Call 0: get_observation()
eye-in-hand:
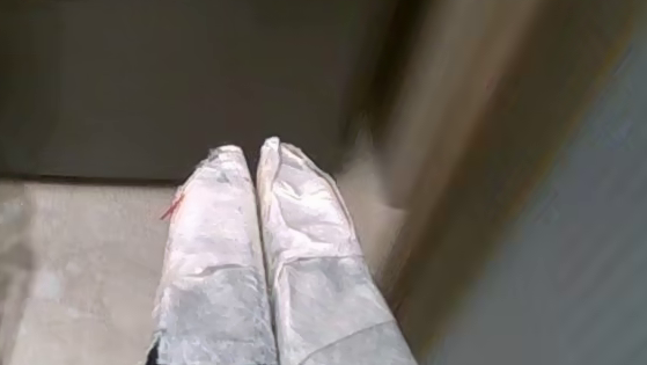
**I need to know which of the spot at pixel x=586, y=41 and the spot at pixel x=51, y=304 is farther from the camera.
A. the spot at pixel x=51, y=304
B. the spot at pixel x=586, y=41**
A.

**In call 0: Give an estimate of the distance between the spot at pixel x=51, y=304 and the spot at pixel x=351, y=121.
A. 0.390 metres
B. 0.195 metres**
A.

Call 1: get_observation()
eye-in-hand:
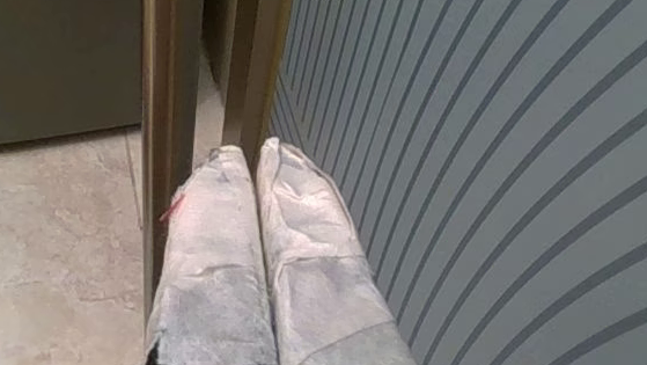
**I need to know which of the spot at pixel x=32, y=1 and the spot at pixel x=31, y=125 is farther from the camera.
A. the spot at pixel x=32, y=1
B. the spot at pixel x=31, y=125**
B.

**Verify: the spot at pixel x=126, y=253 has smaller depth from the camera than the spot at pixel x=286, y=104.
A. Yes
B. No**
B.

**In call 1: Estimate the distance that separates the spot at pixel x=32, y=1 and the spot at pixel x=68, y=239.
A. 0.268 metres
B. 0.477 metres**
A.

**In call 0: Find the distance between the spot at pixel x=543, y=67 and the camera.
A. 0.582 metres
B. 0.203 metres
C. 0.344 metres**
C.

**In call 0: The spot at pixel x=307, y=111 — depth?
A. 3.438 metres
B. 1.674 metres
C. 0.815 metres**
C.

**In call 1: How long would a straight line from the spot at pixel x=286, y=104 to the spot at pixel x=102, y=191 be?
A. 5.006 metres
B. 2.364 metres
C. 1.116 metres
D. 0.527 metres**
D.

